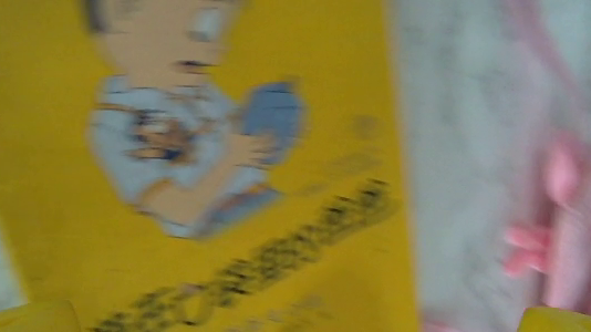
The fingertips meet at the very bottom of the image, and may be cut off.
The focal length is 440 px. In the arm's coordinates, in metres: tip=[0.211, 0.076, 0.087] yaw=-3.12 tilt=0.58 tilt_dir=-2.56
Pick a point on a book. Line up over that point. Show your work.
Book: at (174, 95)
Spot straight below the gripper: (206, 240)
Gap right in the picture ≈ -0.009 m
Gap up in the picture ≈ 0.049 m
Picture right, in the arm's axes = (cos(yaw), sin(yaw)) = (cos(-3.12), sin(-3.12)) = (-1.000, -0.022)
Picture up, in the arm's axes = (-sin(yaw), cos(yaw)) = (0.022, -1.000)
Move = gap right × picture right + gap up × picture up = -0.009 × (-1.000, -0.022) + 0.049 × (0.022, -1.000) = (0.010, -0.049) m
Goal = tip + move = (0.211, 0.076) + (0.010, -0.049) = (0.221, 0.027) m
Length of the move = √(0.010² + (-0.049)²) = 0.050 m
Lined up already (within 0.02 m)? 0.050 ≥ 0.02, so no
